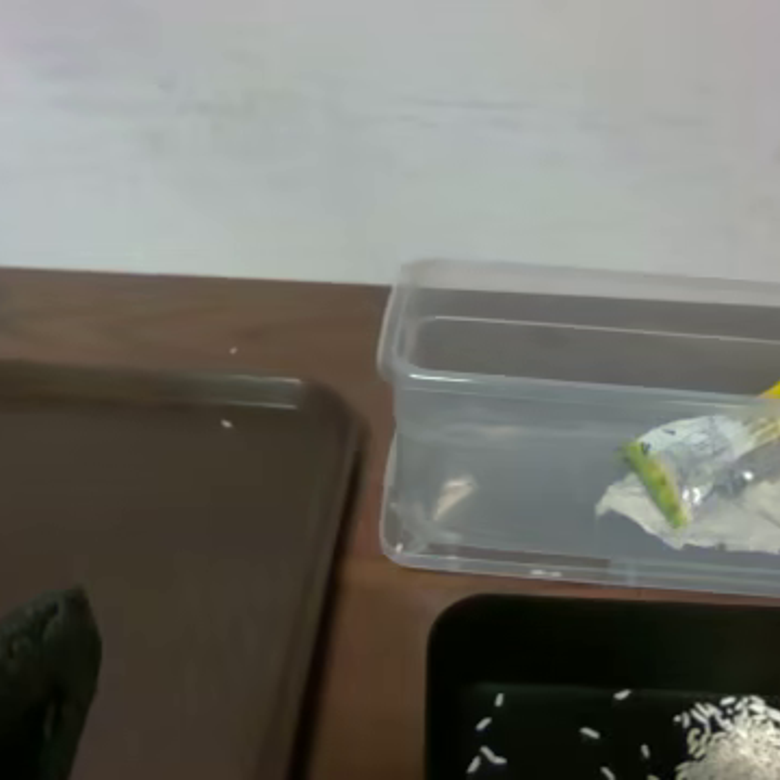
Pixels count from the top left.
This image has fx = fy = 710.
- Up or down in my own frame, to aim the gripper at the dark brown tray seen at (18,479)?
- down
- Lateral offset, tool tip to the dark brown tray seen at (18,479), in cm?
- left by 22.0 centimetres
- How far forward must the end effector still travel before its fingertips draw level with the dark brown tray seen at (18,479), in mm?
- 243 millimetres
